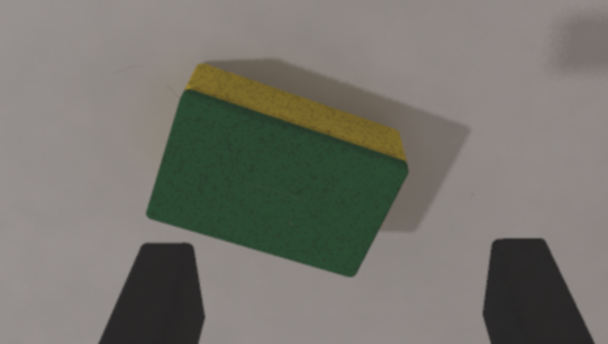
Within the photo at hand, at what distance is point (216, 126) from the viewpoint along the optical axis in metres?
0.215

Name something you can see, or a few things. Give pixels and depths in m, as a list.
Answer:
- sponge (276,172): 0.224 m

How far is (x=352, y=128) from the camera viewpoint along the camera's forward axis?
233 millimetres

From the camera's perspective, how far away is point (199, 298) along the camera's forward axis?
0.409 ft

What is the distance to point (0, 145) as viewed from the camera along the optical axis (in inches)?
10.17

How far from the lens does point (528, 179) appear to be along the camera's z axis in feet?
0.856

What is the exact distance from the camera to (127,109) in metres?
0.248

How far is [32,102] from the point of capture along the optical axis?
0.812 ft
